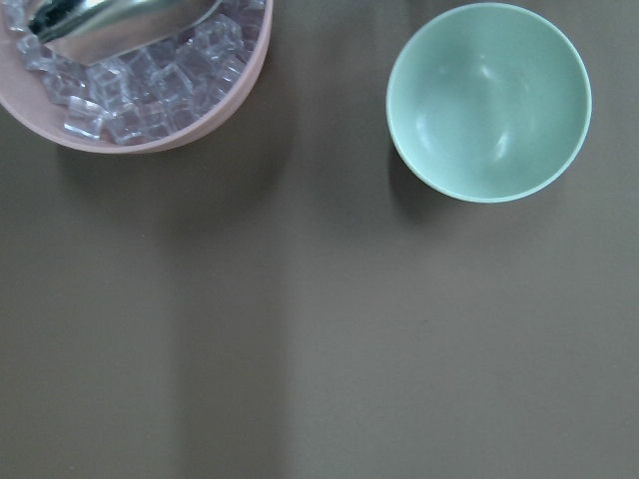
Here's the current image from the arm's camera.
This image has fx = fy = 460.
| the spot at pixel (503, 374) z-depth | 36.5 cm |
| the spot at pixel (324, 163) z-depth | 37.5 cm |
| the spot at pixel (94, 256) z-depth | 38.5 cm |
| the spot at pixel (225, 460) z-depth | 37.7 cm |
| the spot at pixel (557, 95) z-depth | 33.0 cm |
